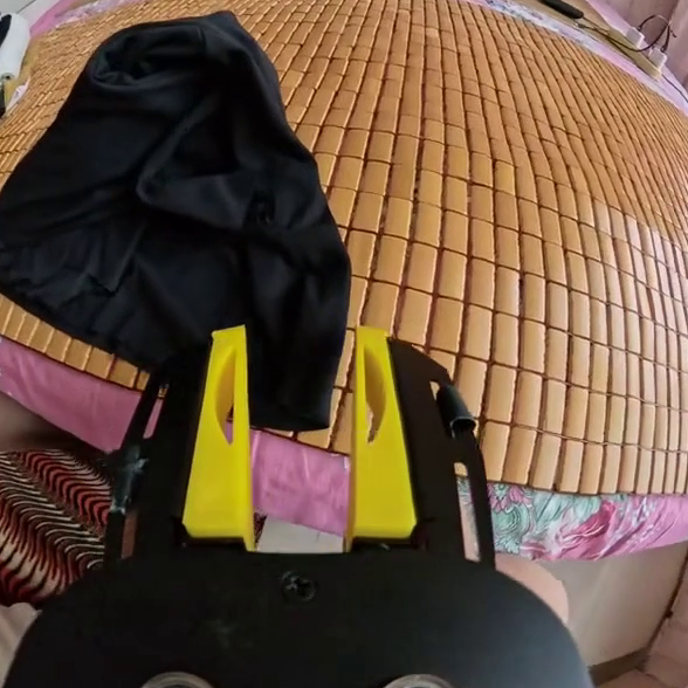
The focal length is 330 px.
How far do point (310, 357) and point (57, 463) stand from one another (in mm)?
387

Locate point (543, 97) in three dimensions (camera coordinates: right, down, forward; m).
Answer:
(0.291, -0.332, 0.333)

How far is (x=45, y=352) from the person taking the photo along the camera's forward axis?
0.654ft

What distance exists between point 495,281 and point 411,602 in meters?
0.242

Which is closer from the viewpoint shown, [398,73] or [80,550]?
[80,550]

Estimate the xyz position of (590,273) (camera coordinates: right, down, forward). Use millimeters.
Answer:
(227, -60, 250)

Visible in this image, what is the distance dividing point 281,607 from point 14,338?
32.8 centimetres

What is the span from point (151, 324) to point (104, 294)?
0.053 meters

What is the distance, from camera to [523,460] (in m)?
0.208

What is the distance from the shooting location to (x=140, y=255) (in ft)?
0.707

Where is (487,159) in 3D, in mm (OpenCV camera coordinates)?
(143, -174, 272)

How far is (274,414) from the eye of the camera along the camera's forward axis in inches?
7.80

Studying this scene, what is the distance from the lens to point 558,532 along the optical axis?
0.209m

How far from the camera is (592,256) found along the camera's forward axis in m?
0.255

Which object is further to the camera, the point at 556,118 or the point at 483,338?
the point at 556,118

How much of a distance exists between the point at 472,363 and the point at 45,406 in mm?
358

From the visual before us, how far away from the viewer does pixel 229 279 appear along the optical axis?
0.217 meters

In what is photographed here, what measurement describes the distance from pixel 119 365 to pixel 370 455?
21.1cm

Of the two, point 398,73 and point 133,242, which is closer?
point 133,242

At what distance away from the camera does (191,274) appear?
0.707ft

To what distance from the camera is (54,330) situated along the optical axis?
20.3 centimetres
